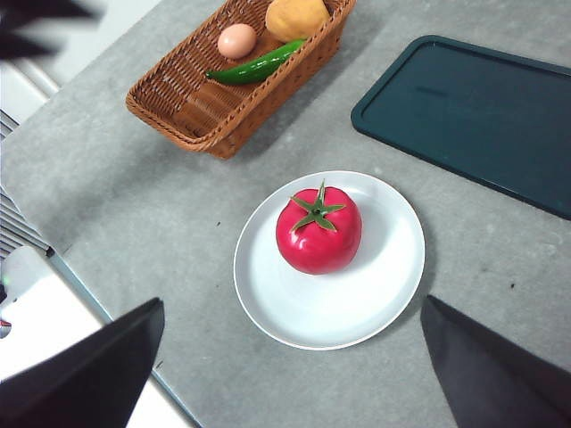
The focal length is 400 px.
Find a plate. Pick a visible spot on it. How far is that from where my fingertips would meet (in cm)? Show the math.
Where the fingertips would meet: at (295, 309), depth ≈ 12.3 cm
Plate: at (357, 302), depth ≈ 36.4 cm
Forward = object depth - fingertip depth = 36.4 - 12.3 = 24.1 cm
Right of the fingertips ≈ 5.7 cm
Down from the fingertips ≈ 5.2 cm
Distance = √(forward² + right² + down²) = √(24.1² + 5.7² + 5.2²) = 25.3 cm
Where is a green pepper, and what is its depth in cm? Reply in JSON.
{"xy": [258, 63], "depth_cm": 52.7}
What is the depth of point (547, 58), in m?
0.436
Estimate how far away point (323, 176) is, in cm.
43.2
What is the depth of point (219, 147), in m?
0.488
